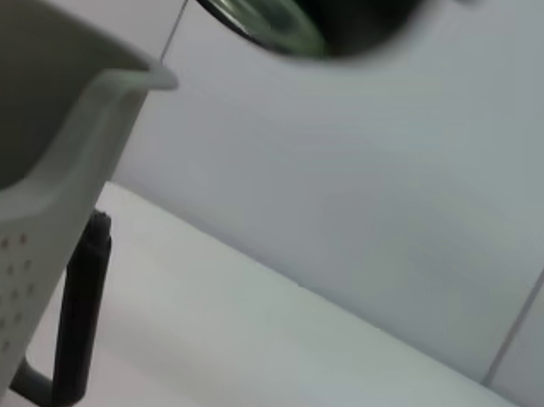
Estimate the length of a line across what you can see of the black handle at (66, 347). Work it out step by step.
Physical size ≈ 7.7 cm
Edge pixels: (39, 405), (110, 256)
Size in pixels = √((110 − 39)² + (405 − 256)²) = 165 px
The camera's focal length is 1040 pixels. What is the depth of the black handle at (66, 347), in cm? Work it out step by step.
Depth = focal length × physical size ÷ size in pixels = 1040 × 7.7 ÷ 165 = 48.5 cm
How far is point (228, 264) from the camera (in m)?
0.877
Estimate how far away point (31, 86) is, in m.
0.374
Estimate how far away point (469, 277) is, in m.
0.905
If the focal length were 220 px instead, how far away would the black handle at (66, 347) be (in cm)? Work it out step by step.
Depth = focal length × physical size ÷ size in pixels = 220 × 7.7 ÷ 165 = 10.3 cm
